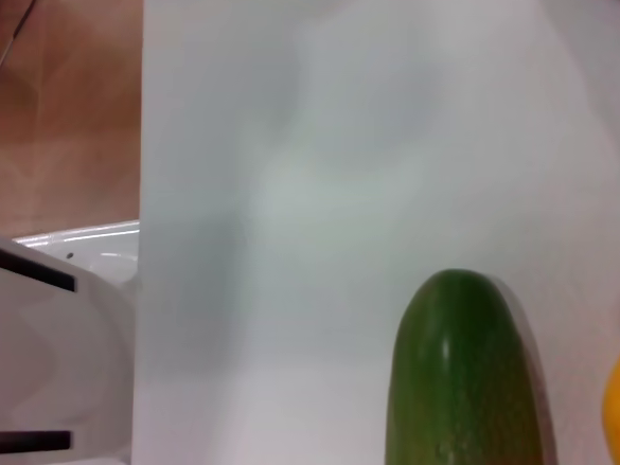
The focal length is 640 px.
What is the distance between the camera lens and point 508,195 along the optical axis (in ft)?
0.752

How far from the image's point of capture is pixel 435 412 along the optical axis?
0.186 metres

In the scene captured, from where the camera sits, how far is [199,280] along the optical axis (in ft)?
0.827

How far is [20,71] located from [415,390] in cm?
151.4

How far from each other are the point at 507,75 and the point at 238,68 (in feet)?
0.355

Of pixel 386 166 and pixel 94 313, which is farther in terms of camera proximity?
pixel 94 313

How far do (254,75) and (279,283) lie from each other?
89mm

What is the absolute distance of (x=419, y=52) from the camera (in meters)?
0.251

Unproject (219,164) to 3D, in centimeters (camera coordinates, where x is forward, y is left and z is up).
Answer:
(26.2, 3.7, 2.8)

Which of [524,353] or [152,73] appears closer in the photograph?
[524,353]

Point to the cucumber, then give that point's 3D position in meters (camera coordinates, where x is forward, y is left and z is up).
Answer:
(464, 394), at (0.185, -0.045, -0.047)

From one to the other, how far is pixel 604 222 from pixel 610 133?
3.3 centimetres

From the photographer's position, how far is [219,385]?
0.239 meters

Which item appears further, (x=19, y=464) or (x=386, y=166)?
(x=19, y=464)

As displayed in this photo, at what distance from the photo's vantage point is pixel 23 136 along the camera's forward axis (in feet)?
4.699

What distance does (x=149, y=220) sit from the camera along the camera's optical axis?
265mm

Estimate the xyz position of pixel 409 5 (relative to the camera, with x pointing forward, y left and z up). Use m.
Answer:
(0.257, -0.040, 0.090)

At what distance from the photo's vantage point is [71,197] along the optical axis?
1.368 metres
